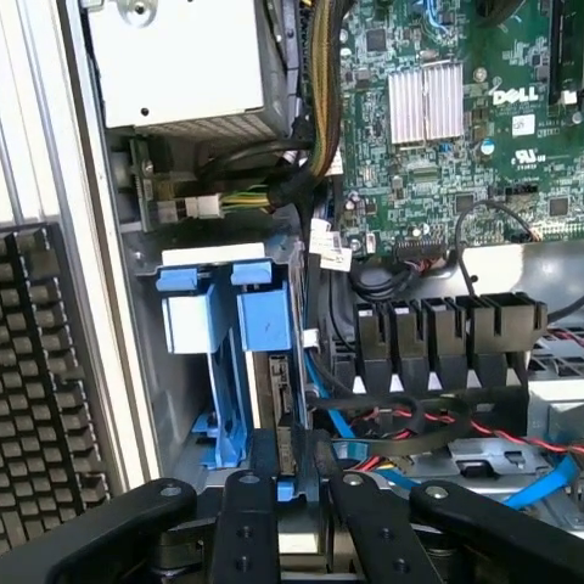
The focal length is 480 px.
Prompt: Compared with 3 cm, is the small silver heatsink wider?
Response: yes

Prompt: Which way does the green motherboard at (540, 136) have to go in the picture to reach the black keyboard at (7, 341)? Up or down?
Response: down

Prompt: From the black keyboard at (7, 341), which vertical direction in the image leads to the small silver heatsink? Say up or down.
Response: up

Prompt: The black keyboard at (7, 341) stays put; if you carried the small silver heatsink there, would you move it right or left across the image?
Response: left

